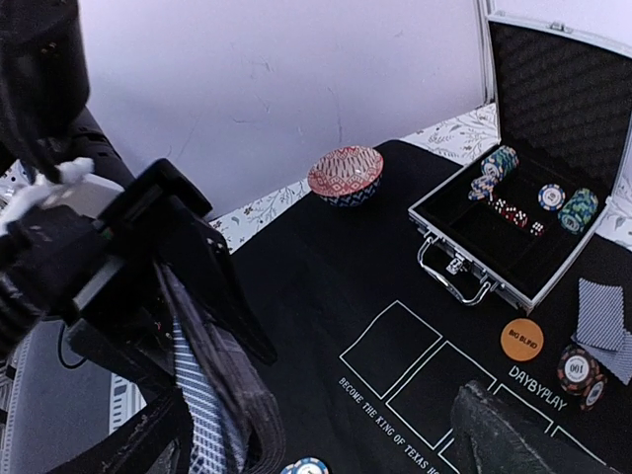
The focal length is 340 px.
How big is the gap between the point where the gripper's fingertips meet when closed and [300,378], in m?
0.285

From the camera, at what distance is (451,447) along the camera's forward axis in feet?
0.839

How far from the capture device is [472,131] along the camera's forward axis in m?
0.550

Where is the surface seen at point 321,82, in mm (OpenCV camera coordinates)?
(7, -273, 559)

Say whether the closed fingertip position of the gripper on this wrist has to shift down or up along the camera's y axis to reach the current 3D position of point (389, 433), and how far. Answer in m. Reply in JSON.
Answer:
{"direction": "down", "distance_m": 0.142}

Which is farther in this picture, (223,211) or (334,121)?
(223,211)

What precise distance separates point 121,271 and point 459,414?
139 mm

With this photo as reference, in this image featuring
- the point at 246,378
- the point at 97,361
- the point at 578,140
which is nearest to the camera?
the point at 246,378

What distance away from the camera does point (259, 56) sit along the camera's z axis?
50.3 cm

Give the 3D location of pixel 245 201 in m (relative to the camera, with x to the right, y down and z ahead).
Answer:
(-0.147, -0.068, 0.671)

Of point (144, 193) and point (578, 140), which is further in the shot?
point (578, 140)

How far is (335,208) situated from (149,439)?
47.2 centimetres

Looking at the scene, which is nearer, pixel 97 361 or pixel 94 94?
pixel 97 361

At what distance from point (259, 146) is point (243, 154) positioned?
0.033m

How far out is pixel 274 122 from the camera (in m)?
0.588

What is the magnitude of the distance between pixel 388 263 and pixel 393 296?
5.1 cm

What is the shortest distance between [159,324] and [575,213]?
1.424 feet

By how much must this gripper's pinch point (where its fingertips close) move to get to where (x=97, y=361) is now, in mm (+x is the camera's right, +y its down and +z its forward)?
(-102, 5, 30)

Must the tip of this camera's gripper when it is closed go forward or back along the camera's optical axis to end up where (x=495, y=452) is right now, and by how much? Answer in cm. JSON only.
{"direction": "back", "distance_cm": 3.3}

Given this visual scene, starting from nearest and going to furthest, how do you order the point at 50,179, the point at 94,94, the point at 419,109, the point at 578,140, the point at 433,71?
the point at 50,179 < the point at 578,140 < the point at 94,94 < the point at 433,71 < the point at 419,109

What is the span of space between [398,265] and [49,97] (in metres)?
0.391

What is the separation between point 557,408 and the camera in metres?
0.239

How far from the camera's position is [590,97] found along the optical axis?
0.276 m

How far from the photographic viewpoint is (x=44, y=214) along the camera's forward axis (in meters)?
0.071

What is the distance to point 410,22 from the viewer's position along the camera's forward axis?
20.26 inches

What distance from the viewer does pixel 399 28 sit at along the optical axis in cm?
52.0

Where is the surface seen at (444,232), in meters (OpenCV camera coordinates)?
(0.153, -0.003, 0.387)
